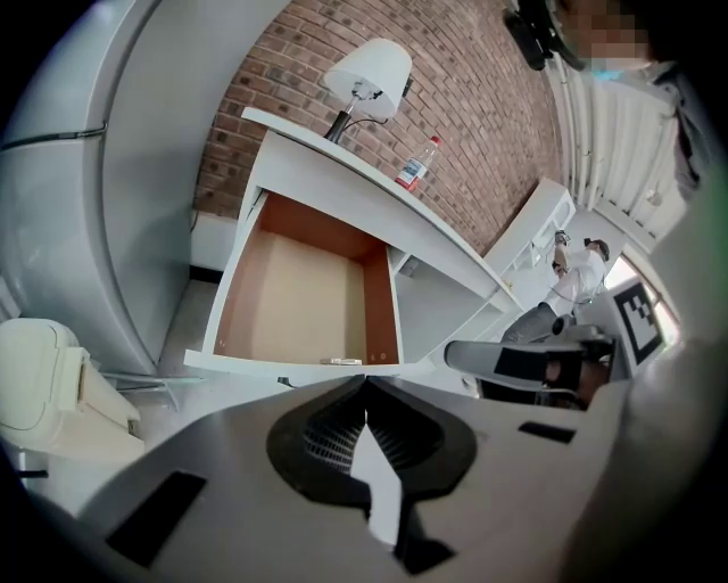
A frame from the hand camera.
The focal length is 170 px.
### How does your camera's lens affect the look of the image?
Strong fisheye distortion with dark corners

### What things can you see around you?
I can see a white cabinet with an open drawer, a lamp, a plastic bottle, a brick wall, a cream bin, a large grey appliance or cabinet and people in the room.

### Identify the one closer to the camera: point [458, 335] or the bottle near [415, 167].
the bottle near [415, 167]

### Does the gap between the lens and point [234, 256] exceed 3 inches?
yes

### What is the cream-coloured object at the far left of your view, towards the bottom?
A bin with a lid

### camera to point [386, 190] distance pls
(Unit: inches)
around 10.2 inches

